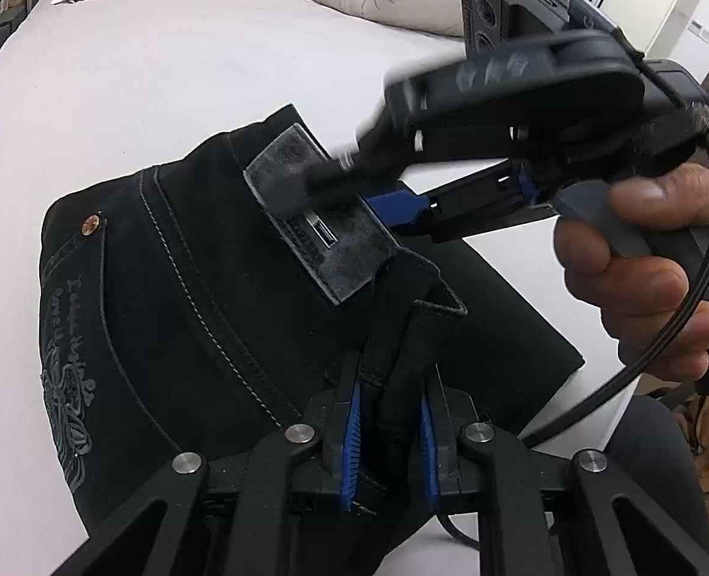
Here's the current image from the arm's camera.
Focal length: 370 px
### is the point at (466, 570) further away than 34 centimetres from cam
No

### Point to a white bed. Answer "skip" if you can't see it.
(117, 70)

